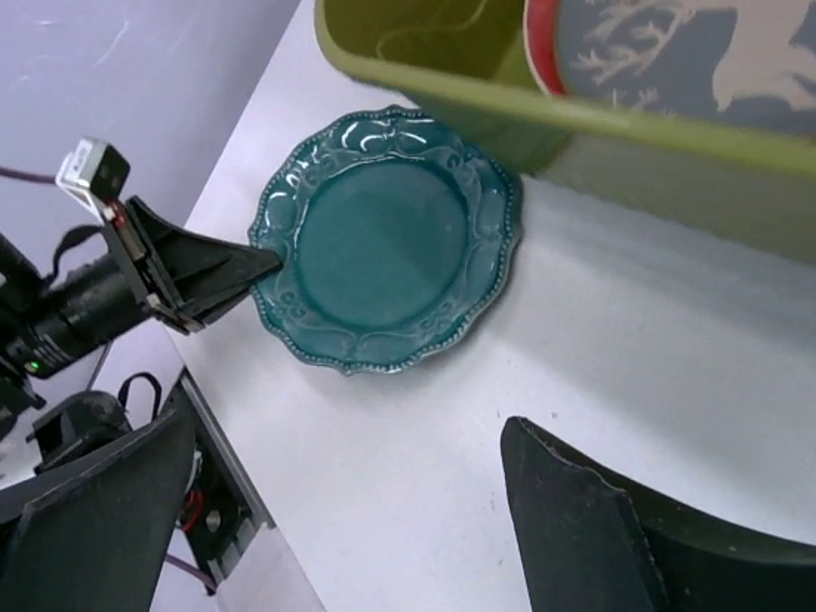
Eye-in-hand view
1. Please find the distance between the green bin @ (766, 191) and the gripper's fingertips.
About 0.15 meters.
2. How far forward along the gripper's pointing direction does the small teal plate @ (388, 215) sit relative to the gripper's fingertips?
About 0.28 meters.
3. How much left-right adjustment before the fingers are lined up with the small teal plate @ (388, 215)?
Right by 0.02 meters.
